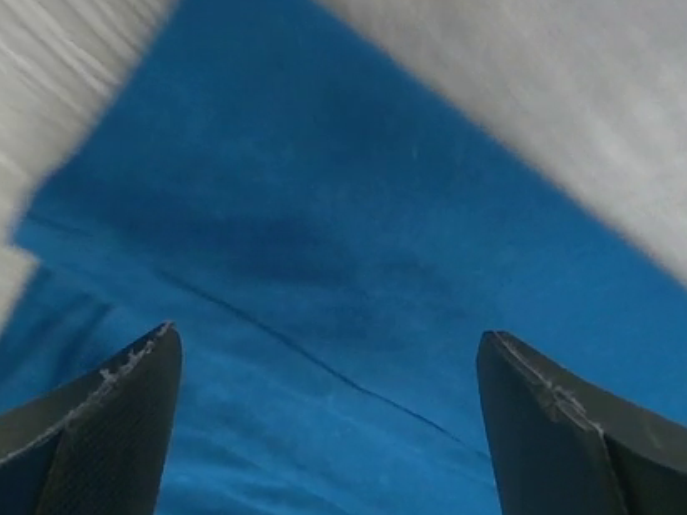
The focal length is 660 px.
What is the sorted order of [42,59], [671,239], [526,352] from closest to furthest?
[526,352] → [42,59] → [671,239]

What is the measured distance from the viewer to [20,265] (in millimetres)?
187

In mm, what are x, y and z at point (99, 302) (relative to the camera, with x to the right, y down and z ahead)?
(-70, 13, 189)

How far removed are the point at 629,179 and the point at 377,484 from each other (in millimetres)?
126

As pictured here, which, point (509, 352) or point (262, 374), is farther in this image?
point (262, 374)

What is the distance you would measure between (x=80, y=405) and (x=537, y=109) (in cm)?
13.9

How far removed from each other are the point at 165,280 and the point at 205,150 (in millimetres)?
40

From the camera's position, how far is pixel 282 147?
0.178 m

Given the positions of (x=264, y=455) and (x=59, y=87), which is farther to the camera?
(x=264, y=455)

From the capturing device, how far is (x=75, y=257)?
18.5 centimetres

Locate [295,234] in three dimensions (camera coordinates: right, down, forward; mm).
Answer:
(-13, -7, 187)

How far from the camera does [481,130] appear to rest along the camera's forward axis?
0.592 feet

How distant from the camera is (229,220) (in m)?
0.184

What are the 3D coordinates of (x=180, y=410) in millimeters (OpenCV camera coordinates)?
(-50, 47, 202)

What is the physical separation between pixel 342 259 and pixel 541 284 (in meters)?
0.061

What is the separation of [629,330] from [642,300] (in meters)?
0.011

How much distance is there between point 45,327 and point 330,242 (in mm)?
87

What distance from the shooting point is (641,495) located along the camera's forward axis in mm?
73

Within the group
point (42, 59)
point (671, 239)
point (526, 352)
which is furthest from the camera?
point (671, 239)

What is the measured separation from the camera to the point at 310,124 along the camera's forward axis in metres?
0.176

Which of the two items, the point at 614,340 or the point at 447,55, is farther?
the point at 614,340

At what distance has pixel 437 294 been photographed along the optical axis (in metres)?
0.197

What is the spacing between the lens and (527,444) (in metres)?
0.113
